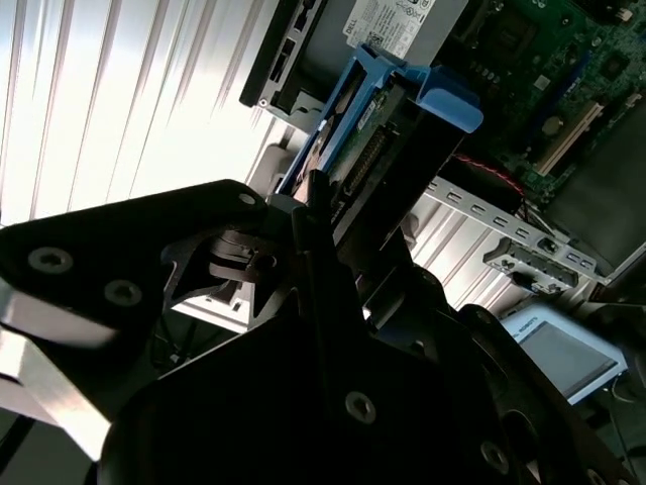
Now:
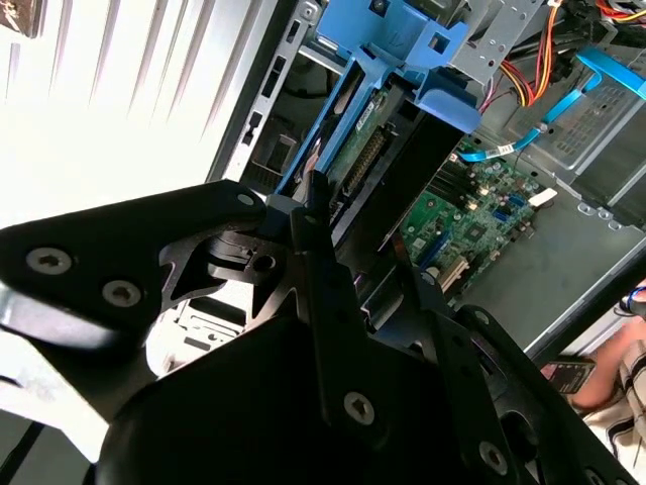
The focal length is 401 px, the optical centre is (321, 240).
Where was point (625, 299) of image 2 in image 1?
out of view
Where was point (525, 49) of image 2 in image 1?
out of view
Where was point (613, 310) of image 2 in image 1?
out of view
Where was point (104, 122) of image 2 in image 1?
out of view
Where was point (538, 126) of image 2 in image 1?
out of view
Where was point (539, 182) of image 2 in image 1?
out of view
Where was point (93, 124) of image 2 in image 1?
out of view
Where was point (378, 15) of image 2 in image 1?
out of view
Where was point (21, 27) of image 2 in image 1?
out of view
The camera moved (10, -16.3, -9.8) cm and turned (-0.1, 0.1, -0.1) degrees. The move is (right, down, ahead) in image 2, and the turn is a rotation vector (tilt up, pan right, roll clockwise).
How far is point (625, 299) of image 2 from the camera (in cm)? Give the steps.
Match in image 1: out of view, so can't triangulate
Depth: about 54.5 cm
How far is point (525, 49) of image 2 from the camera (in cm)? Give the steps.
Match in image 1: out of view, so can't triangulate
Depth: about 33.9 cm
